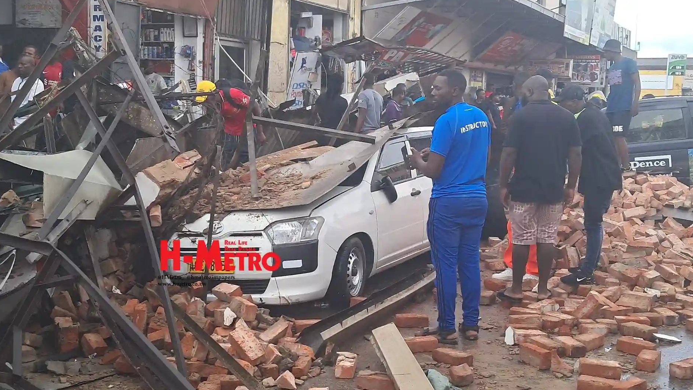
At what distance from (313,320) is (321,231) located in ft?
2.22

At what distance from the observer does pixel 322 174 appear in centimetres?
588

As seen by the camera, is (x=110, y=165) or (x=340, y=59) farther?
(x=340, y=59)

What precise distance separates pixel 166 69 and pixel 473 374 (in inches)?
323

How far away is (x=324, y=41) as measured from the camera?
14684 mm

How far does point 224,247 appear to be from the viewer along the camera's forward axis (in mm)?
5027

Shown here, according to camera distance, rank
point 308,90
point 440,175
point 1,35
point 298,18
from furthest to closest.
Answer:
point 298,18
point 308,90
point 1,35
point 440,175

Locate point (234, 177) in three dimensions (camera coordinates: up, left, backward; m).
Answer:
(0.15, 0.97, -5.85)

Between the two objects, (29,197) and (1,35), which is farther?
(1,35)

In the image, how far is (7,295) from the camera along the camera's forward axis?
3481 mm

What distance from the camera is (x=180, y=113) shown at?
260 inches

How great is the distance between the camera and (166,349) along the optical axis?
4307 millimetres

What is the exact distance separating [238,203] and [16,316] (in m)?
2.15

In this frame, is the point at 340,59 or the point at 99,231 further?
the point at 340,59

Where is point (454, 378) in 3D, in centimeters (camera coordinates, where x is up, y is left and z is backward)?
(-112, -66, -412)

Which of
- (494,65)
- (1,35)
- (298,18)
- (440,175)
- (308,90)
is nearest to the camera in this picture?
(440,175)

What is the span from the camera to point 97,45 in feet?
30.2

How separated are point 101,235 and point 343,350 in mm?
1836

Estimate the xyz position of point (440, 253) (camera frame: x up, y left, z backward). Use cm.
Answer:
(-42, -68, -486)

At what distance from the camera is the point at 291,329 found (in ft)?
15.7

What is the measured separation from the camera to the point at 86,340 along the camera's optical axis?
4.35 m

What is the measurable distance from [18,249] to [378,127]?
6576 mm

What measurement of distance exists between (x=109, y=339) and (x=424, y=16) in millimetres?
14175
